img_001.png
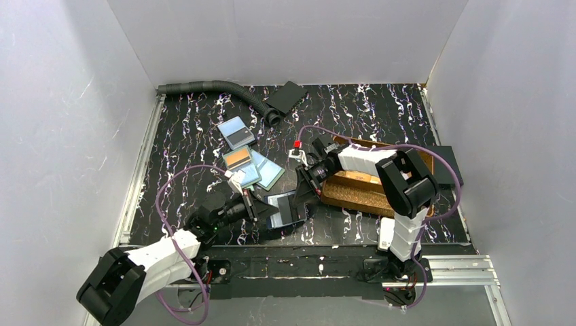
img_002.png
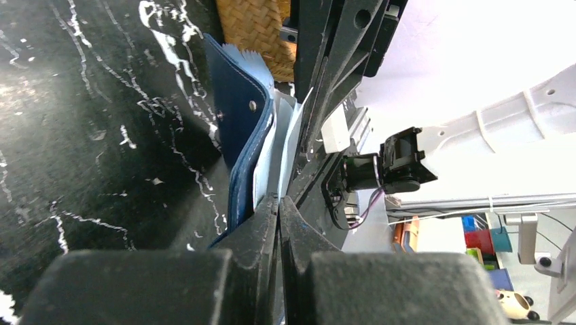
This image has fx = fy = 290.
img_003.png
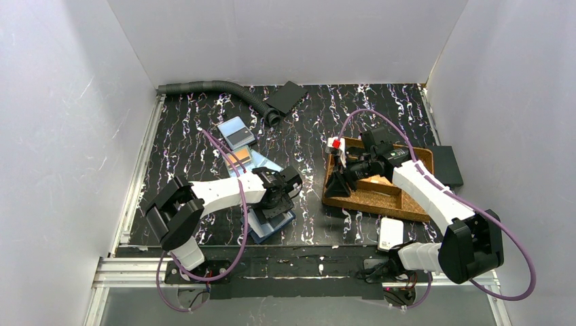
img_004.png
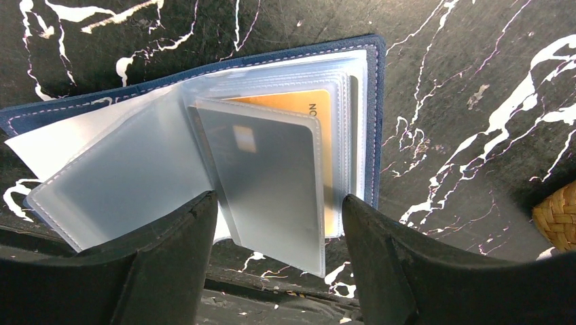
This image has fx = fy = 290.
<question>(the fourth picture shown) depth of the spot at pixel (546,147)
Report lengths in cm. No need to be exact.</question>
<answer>16</answer>
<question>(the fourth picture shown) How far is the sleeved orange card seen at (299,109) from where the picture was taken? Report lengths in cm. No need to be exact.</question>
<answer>12</answer>
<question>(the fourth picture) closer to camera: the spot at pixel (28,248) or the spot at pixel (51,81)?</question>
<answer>spot at pixel (51,81)</answer>
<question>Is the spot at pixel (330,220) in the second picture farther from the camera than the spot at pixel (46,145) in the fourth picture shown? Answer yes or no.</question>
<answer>yes</answer>
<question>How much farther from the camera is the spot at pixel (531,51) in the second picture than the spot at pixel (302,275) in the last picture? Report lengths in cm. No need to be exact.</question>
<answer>35</answer>
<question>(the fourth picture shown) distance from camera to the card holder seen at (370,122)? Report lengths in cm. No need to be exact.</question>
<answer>14</answer>
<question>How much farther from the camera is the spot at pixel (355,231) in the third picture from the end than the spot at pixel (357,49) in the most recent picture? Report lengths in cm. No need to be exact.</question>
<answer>43</answer>
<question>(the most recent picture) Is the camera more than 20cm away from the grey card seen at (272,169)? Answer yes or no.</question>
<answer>no</answer>
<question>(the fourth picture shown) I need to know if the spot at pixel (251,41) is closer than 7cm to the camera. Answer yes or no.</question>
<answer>no</answer>
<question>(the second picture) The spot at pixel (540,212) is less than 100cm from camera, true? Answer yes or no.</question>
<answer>yes</answer>
